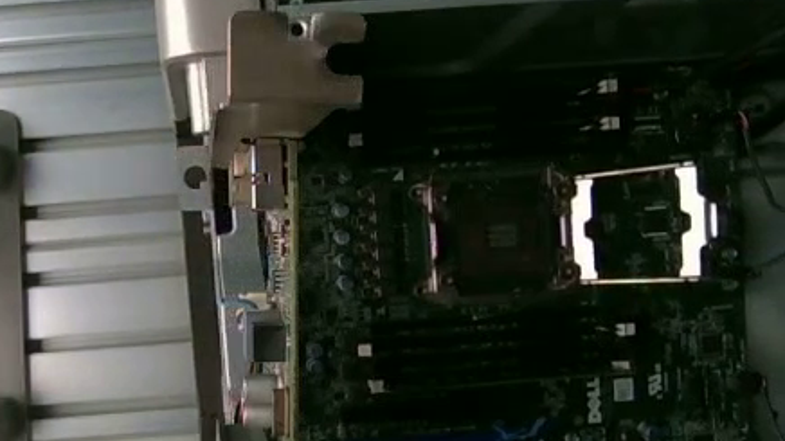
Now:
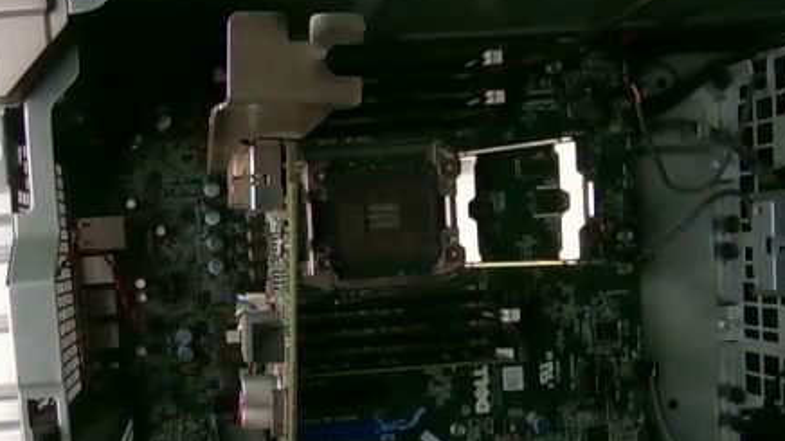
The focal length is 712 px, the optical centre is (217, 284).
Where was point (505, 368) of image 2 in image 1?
[615, 379]
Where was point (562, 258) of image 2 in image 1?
[683, 275]
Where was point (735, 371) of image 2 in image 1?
out of view
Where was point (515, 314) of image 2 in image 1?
[630, 328]
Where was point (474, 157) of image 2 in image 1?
[591, 180]
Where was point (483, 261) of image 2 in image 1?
[599, 279]
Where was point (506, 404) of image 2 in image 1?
[618, 414]
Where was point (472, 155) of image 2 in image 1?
[589, 179]
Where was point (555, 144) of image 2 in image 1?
[676, 169]
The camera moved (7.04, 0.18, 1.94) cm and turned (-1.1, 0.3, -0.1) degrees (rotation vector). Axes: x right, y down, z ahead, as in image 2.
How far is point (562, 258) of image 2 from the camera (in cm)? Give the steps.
Same point in image 1: (683, 275)
Lens distortion: small
With the camera's turn undone = (683, 275) rotated by (1.1, -0.3, 0.1) degrees = (678, 262)
Shift in x = 678 − 562 = 116 px
Pixels from centre = 678 − 217 = 461 px
Depth = (focal length × move right − pixels from centre × move ahead) ÷ shift = (712 × 7.04 − 461 × 1.94) ÷ 116 = (5012.48 − 894.34) ÷ 116 = 4118.14 ÷ 116 = 35.5 cm
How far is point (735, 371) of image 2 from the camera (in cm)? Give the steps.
Same point in image 1: out of view, so can't triangulate
Depth by eye ≈ 40.6 cm
